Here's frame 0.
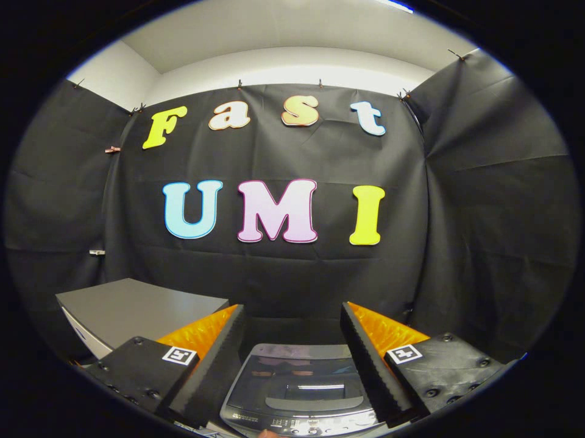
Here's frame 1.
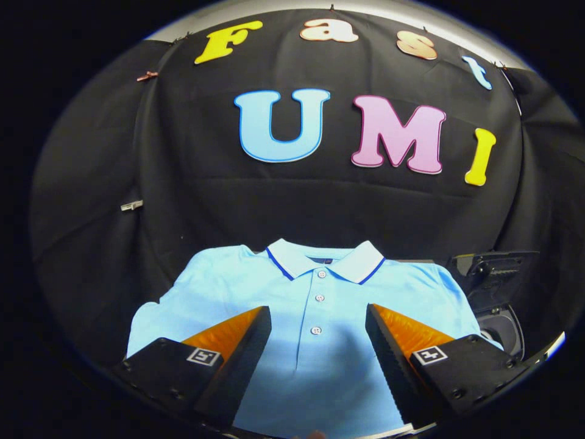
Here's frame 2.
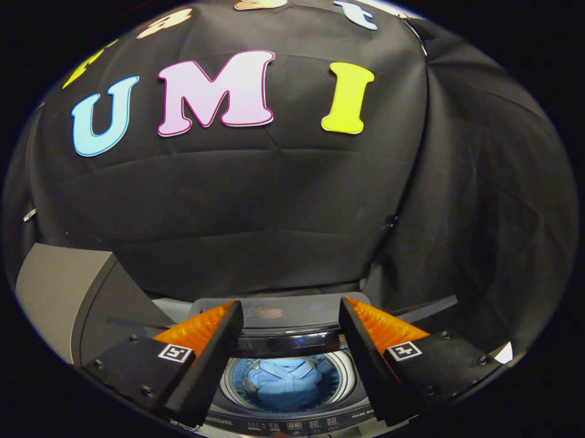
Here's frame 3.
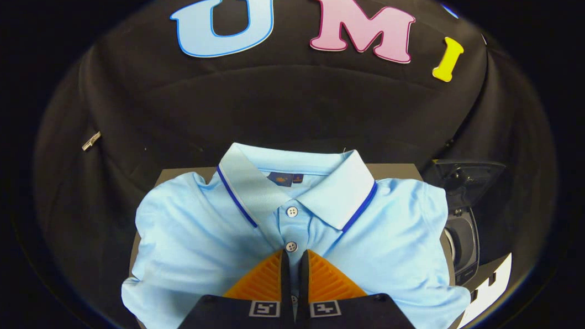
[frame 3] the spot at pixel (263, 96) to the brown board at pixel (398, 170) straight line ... 499mm
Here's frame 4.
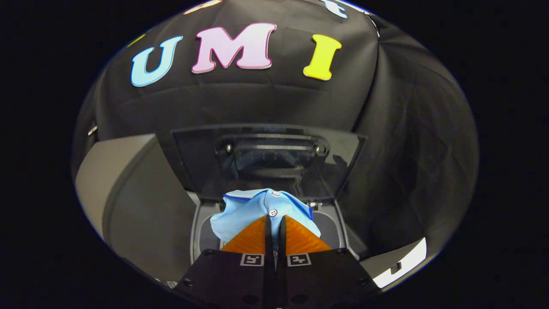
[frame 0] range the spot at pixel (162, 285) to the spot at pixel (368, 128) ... 1439mm
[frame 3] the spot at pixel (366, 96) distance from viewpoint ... 574mm
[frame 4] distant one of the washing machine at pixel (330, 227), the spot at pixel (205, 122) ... the spot at pixel (205, 122)
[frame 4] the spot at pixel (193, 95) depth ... 487mm
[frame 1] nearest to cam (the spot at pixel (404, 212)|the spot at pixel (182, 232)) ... the spot at pixel (404, 212)
